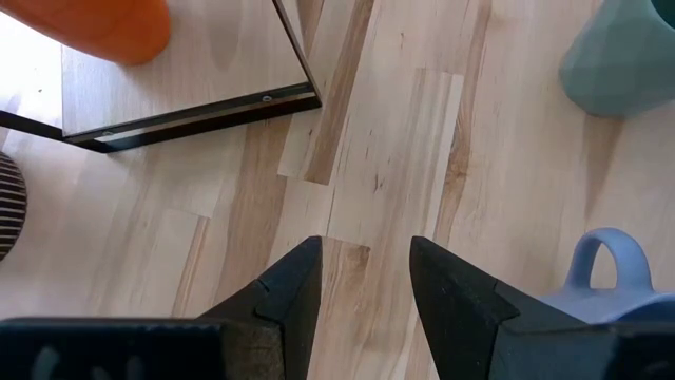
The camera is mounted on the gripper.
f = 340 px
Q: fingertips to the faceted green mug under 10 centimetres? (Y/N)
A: N
